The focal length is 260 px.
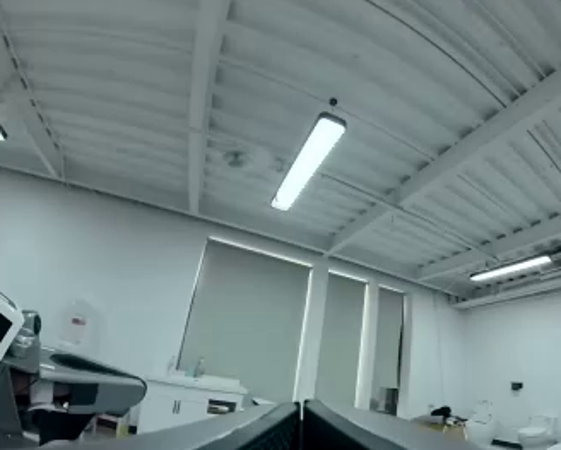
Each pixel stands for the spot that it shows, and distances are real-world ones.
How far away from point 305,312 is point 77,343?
2.777m

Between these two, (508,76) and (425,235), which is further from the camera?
(425,235)

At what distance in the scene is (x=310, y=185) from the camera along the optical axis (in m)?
2.576

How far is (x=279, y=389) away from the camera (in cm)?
277.9

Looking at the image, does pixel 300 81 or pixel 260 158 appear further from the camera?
pixel 260 158

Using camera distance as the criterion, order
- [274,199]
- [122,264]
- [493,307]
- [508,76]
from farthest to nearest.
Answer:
1. [493,307]
2. [122,264]
3. [274,199]
4. [508,76]

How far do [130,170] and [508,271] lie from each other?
15.107 feet

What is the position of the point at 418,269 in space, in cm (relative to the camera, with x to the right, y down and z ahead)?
(217.3, 64.8, 371.5)

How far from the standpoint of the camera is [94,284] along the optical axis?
264.7 centimetres

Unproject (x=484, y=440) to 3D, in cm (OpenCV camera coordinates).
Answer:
(289.5, 292.9, 220.2)

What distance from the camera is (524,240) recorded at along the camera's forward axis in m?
2.239

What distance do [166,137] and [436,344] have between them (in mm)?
4632

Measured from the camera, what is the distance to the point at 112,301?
8.620 ft

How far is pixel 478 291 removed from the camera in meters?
3.725

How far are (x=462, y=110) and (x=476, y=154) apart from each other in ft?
1.062

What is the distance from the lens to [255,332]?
9.895ft

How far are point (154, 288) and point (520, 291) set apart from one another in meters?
5.054

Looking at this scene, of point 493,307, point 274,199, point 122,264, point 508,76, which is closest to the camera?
point 508,76

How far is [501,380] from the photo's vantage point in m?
2.739

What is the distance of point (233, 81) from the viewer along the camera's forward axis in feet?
5.689

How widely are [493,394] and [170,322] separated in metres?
4.903

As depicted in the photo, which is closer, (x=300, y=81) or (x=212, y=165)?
(x=300, y=81)

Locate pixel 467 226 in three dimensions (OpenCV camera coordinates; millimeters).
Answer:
(2133, -55, 2566)
